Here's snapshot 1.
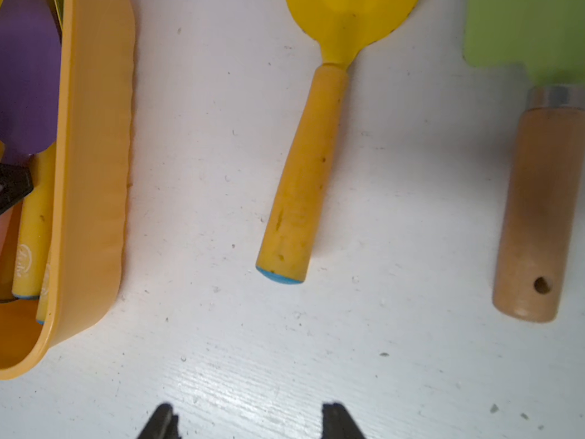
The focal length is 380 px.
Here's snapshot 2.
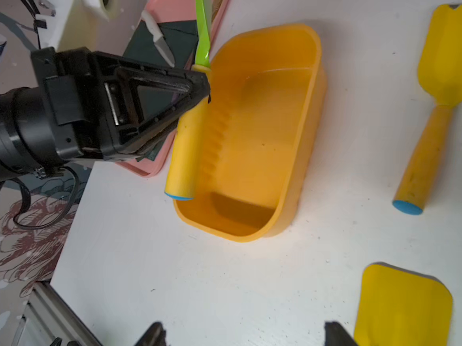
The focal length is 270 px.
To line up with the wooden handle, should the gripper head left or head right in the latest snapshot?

right

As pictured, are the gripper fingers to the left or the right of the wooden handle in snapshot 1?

left

